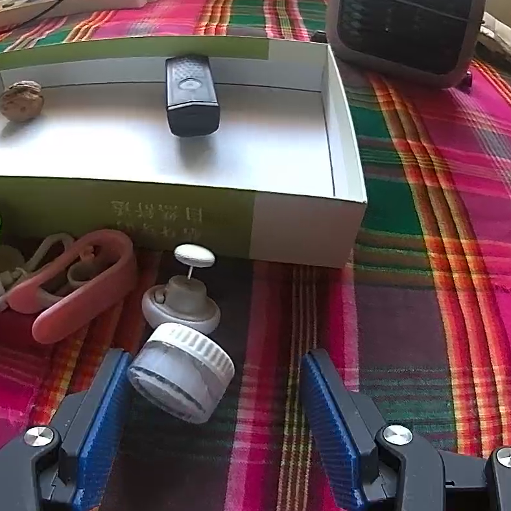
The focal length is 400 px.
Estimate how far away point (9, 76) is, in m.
0.251
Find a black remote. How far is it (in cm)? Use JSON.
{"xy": [191, 94], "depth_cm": 19.4}
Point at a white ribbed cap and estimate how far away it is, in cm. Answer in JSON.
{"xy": [182, 373], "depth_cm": 10.3}
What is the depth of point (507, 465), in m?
0.058
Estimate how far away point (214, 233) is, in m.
0.142
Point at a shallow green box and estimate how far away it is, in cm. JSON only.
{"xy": [112, 199], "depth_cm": 13.6}
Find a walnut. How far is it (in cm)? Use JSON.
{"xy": [23, 101], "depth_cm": 21.5}
